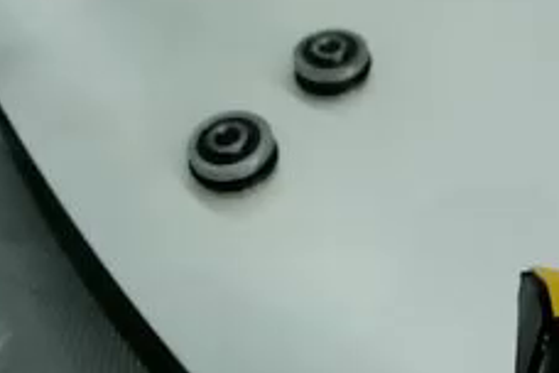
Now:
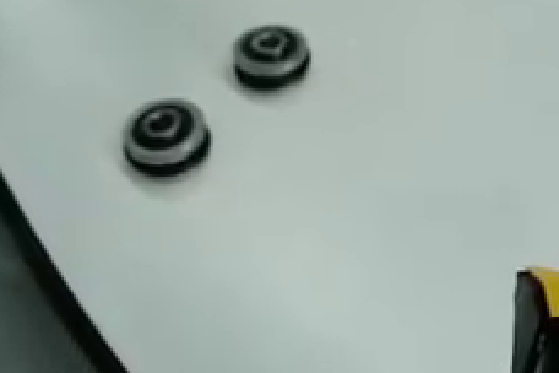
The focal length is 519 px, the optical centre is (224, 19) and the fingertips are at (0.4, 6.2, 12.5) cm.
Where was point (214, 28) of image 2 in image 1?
[266, 36]
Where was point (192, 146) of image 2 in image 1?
[260, 159]
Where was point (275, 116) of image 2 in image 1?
[339, 123]
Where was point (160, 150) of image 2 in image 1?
[227, 165]
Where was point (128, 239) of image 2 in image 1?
[197, 256]
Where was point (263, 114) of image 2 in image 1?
[327, 121]
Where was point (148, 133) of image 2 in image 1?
[214, 148]
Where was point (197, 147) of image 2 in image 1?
[265, 160]
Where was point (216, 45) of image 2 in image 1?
[274, 53]
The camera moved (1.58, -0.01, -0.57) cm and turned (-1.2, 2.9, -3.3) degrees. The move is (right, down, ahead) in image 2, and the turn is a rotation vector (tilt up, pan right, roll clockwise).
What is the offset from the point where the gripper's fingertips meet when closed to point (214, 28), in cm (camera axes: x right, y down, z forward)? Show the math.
Same point in image 1: (266, 36)
Lens distortion: small
With the camera's turn undone = (266, 36) rotated by (1.2, -2.9, 3.3) degrees = (239, 27)
Shift in x = 239 - 214 = 25 px
Pixels from centre = 239 - 224 = 15 px
Depth = (focal length × move right - pixels from centre × move ahead) / shift = (519 × 1.58 - 15 × (-0.57)) / 25 = (820.02 - (-8.55)) / 25 = 828.57 / 25 = 33.1 cm
Right of the camera = (x - centre x) × depth / focal length = (214 - 224) × 33.1 / 519 = -0.6 cm
Down from the camera = (y - centre y) × depth / focal length = (28 - 19) × 33.1 / 519 = 0.6 cm
Offset = (right, down, depth) - fingertips = (-0.6, 0.6, 33.1) - (0.4, 6.2, 12.5) = (-1.0, -5.6, 20.6) cm
Between the fingers? no
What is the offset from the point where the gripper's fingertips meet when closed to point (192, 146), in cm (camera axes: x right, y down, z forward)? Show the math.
Same point in image 1: (260, 159)
Lens distortion: small
With the camera's turn undone = (260, 159) rotated by (1.2, -2.9, 3.3) degrees = (226, 148)
Shift in x = 226 - 192 = 34 px
Pixels from centre = 226 - 224 = 2 px
Depth = (focal length × move right - pixels from centre × move ahead) / shift = (519 × 1.58 - 2 × (-0.57)) / 34 = (820.02 - (-1.14)) / 34 = 821.16 / 34 = 24.2 cm
Right of the camera = (x - centre x) × depth / focal length = (192 - 224) × 24.2 / 519 = -1.5 cm
Down from the camera = (y - centre y) × depth / focal length = (146 - 19) × 24.2 / 519 = 5.9 cm
Offset = (right, down, depth) - fingertips = (-1.5, 5.9, 24.2) - (0.4, 6.2, 12.5) = (-1.9, -0.3, 11.7) cm
Between the fingers? no
